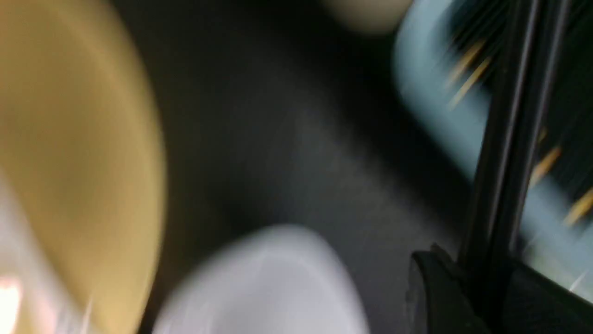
Query: Checking: how far is pixel (112,290) from my camera right now?
Result: 26.9 centimetres
Query: Depth reading at pixel (287,321)?
Result: 27.9 centimetres
Query: Range to pixel (244,31)?
Result: 27.8 centimetres
Query: Estimate the distance that separates pixel (290,22) and pixel (154,41).
Result: 8.9 centimetres
